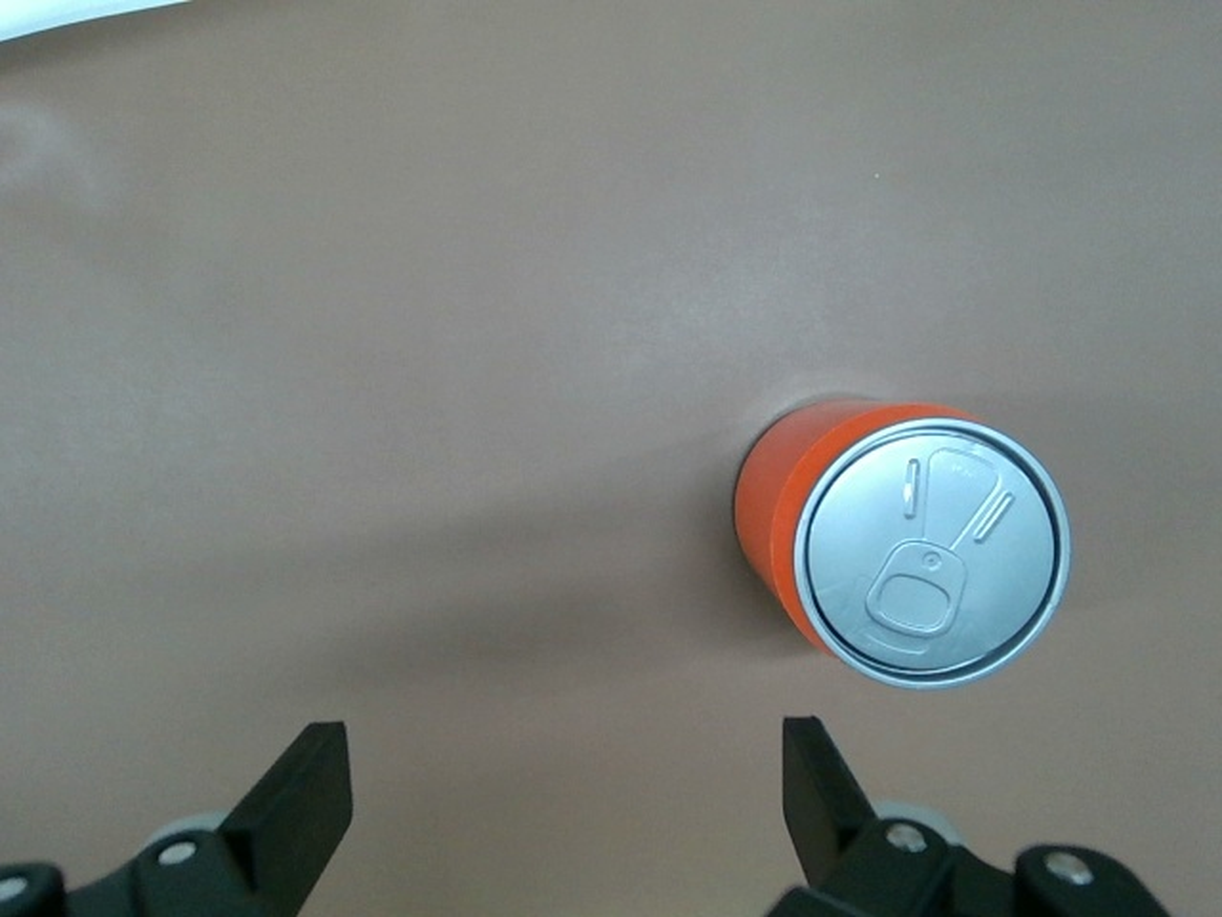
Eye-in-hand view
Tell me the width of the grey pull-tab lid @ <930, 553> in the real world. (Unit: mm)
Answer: about 165 mm
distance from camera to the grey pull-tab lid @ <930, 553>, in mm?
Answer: about 442 mm
